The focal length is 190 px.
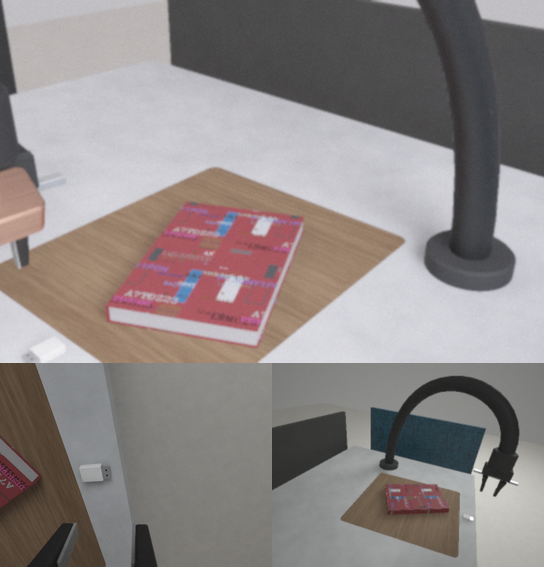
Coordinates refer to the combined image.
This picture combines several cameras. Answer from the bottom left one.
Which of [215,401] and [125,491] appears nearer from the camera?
[125,491]

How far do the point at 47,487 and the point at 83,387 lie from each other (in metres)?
0.119

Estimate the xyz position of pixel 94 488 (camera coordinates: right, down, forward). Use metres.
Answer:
(-0.047, 0.026, 0.220)

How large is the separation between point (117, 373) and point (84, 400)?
81.9cm

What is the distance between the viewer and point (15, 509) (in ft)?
0.778

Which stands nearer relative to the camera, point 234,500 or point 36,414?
point 36,414

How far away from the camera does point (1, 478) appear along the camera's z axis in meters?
0.196

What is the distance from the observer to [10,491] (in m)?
0.203

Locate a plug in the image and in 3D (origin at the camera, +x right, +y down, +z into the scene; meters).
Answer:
[95,472], at (-0.042, 0.008, 0.202)

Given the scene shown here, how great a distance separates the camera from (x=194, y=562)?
1439 mm

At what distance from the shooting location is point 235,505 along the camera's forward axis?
1208mm

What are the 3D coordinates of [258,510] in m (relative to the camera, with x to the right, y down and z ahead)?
(0.776, 0.290, 1.220)

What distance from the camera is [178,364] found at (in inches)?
34.79

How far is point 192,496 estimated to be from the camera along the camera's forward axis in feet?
3.900

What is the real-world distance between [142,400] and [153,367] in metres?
0.150

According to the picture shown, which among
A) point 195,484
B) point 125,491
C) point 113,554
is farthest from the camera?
point 195,484

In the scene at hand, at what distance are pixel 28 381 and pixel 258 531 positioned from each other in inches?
60.48

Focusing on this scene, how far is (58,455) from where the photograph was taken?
0.668 ft
